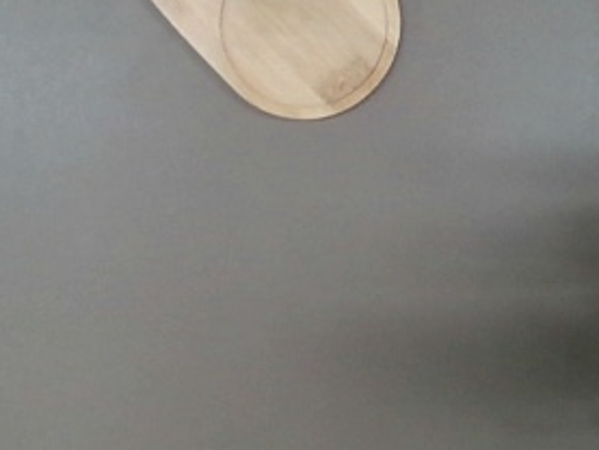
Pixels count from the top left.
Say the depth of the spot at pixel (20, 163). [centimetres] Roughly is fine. roughly 60cm
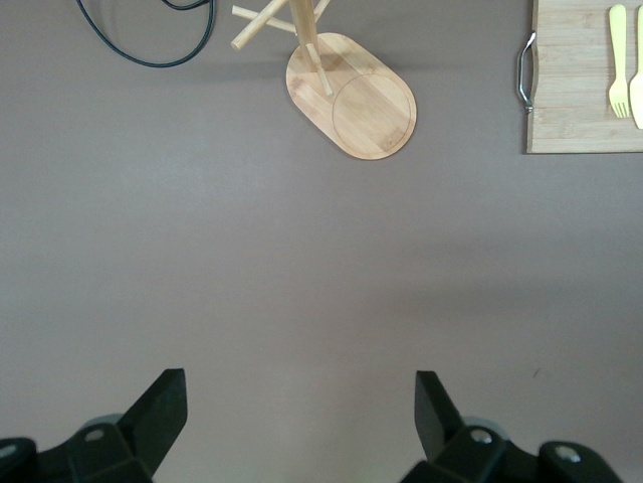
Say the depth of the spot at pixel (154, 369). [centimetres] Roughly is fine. roughly 66cm
